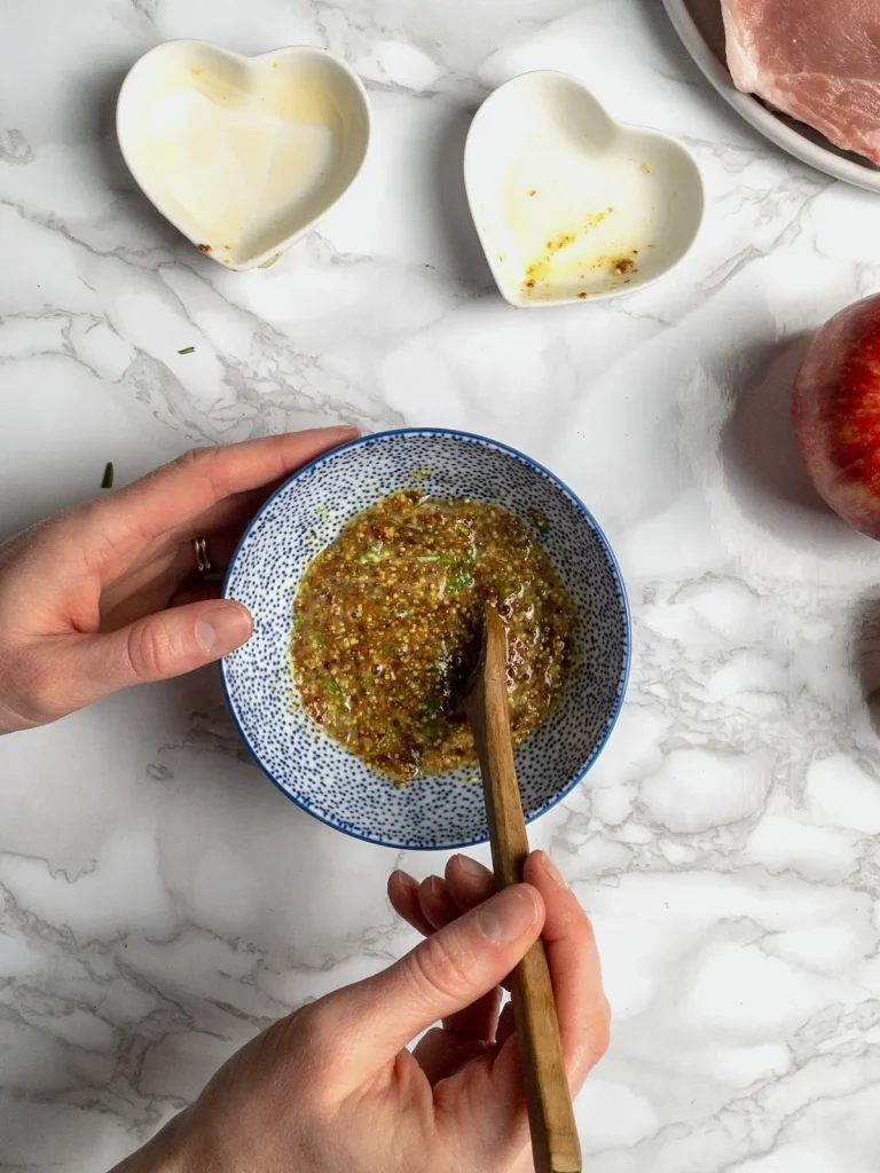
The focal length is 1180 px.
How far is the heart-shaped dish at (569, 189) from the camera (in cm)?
41.3
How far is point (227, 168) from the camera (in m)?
0.402
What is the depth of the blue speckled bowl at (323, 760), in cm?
39.1
